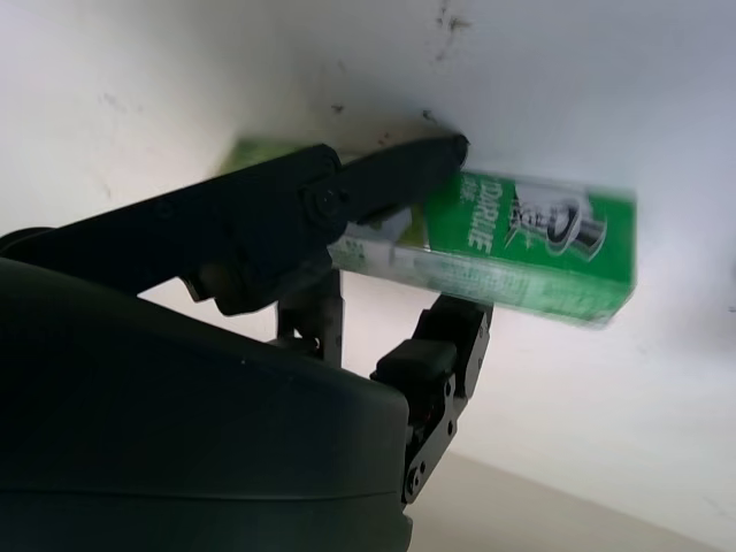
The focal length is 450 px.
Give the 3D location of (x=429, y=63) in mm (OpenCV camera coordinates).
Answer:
(15, -60, 127)

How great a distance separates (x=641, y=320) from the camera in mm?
198

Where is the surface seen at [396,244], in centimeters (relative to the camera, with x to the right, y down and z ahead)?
(0.5, -1.0, 13.2)

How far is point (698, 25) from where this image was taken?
0.333ft

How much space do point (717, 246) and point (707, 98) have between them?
0.201 feet

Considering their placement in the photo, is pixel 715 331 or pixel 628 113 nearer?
pixel 628 113

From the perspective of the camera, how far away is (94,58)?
0.567 ft

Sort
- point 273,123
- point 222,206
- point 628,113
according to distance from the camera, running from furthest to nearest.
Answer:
point 273,123 → point 628,113 → point 222,206

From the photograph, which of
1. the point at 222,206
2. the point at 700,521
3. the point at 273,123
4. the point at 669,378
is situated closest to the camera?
the point at 222,206

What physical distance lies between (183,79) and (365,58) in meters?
0.08

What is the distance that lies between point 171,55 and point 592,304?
0.16 m

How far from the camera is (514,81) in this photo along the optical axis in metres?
0.12

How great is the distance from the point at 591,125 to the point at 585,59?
2.1 centimetres

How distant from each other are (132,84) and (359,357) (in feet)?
0.71

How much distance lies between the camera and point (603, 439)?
328mm

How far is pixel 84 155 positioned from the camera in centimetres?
22.8

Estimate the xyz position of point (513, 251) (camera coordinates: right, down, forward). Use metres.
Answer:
(0.039, -0.008, 0.131)

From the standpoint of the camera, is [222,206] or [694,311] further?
[694,311]

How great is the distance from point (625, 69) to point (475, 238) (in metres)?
0.06

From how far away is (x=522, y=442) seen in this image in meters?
0.39

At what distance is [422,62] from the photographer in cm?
12.7

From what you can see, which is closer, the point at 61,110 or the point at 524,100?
the point at 524,100

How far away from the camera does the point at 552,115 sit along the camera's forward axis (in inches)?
5.08
